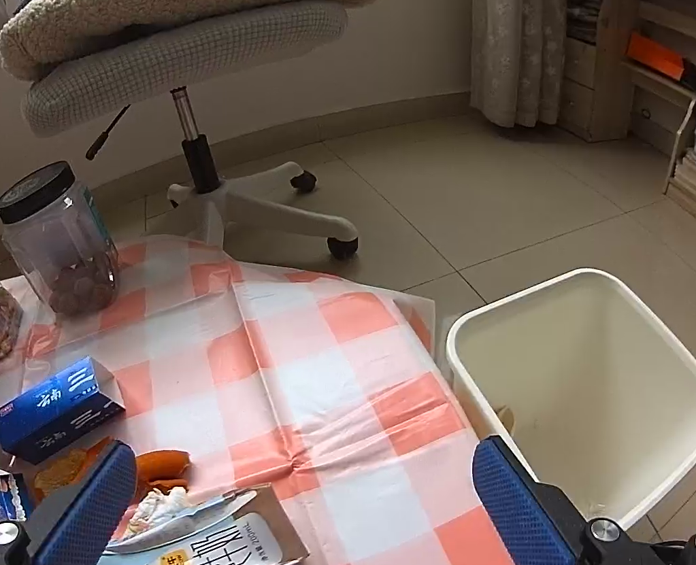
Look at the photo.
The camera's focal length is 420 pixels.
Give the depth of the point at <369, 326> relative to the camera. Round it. 0.37 m
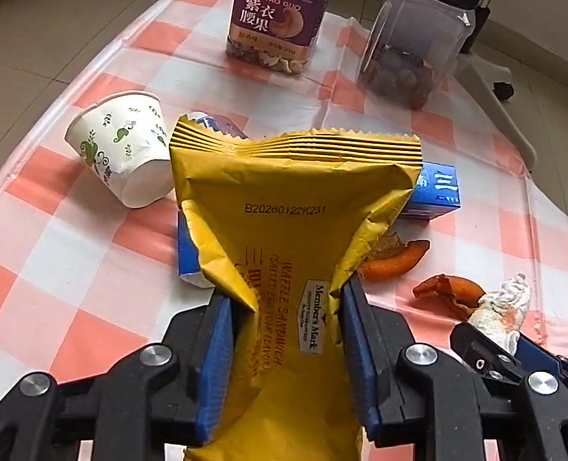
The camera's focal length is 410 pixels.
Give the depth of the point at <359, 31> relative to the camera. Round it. 0.50 m
